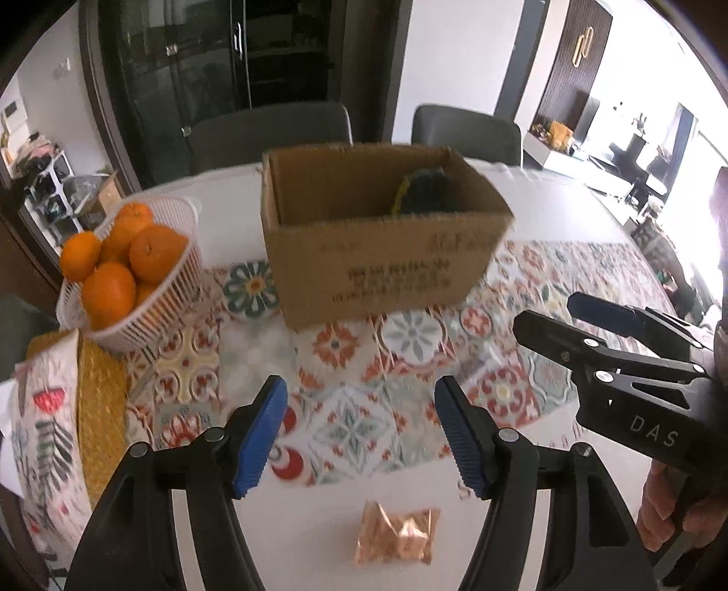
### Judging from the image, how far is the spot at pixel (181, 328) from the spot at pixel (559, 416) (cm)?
51.0

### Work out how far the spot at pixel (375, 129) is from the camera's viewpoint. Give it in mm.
1375

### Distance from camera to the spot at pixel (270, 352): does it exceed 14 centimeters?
yep

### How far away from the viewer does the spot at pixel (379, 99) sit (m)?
1.175

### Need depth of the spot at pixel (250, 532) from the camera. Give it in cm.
19.7

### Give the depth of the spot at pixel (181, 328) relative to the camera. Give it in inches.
12.2

